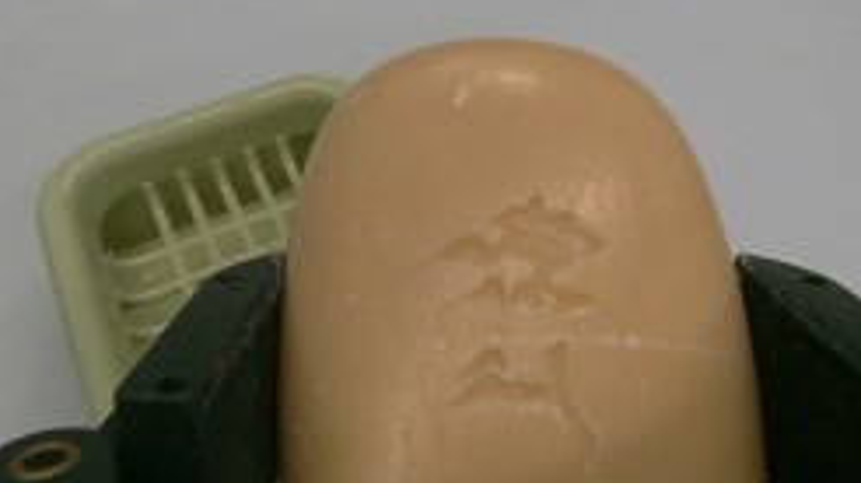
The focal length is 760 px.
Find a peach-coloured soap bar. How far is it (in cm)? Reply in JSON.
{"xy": [526, 470], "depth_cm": 7.2}
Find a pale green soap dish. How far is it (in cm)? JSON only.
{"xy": [166, 204], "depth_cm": 18.9}
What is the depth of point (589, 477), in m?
0.072
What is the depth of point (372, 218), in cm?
8.4
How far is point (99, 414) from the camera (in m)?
0.150
